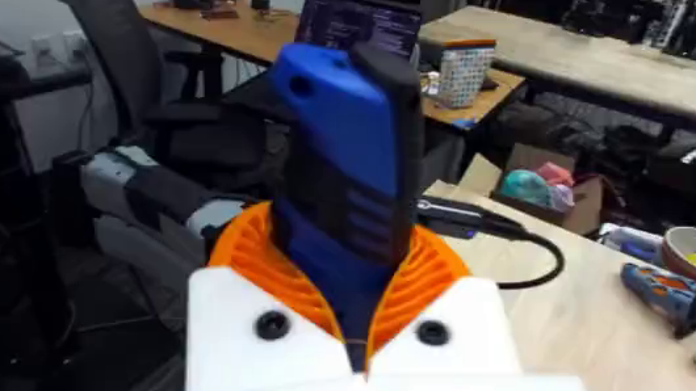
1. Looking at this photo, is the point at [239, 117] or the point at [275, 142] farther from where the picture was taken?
the point at [275, 142]
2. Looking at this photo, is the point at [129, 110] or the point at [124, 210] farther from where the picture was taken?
the point at [129, 110]
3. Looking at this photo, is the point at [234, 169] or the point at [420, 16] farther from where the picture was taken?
the point at [234, 169]
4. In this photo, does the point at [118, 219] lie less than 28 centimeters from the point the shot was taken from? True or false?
false
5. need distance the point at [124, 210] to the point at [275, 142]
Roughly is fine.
approximately 215 centimeters
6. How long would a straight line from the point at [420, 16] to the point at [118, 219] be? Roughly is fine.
approximately 86 centimeters
